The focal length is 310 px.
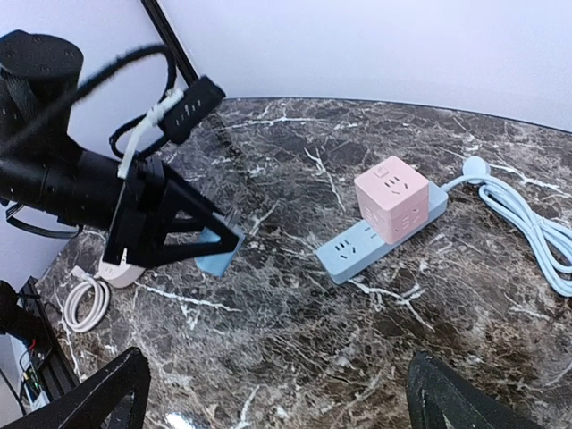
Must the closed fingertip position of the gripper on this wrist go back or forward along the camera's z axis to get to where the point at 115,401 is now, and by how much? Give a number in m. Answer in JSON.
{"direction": "back", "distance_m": 0.023}

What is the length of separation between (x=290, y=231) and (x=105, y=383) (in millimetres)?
357

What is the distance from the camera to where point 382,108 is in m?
0.534

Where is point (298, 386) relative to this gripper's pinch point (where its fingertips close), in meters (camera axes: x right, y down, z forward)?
(0.020, 0.121, 0.183)

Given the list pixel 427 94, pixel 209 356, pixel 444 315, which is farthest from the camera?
pixel 427 94

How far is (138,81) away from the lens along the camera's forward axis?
2.425 feet

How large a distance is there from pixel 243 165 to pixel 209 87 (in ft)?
1.177

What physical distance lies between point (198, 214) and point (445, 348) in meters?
0.258

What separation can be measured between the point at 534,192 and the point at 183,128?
0.425m

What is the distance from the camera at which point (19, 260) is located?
1.898ft

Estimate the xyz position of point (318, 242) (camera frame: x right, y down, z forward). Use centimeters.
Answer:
(5.2, 3.5, 38.8)

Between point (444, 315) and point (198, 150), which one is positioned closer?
point (444, 315)

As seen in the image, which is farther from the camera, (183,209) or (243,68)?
(243,68)

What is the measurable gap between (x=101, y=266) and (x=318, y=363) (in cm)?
39.4

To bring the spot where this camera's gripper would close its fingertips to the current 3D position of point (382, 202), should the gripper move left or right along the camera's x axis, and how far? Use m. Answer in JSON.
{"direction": "right", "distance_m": 0.101}

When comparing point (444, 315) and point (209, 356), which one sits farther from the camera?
point (209, 356)

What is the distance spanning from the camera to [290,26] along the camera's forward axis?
556 mm

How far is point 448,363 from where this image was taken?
0.780 ft

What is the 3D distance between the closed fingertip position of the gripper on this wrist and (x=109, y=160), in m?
0.191

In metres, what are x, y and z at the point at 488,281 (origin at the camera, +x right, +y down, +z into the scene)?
(0.226, 0.072, 0.271)

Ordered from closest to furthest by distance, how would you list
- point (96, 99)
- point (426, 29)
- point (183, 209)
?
point (183, 209) < point (426, 29) < point (96, 99)

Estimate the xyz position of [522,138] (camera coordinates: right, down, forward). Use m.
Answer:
(0.392, -0.124, 0.372)

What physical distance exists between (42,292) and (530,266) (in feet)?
2.852

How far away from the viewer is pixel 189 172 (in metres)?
0.615

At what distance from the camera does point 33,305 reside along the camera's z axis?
0.504 meters

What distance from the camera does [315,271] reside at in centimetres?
36.2

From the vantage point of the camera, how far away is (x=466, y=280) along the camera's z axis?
0.932ft
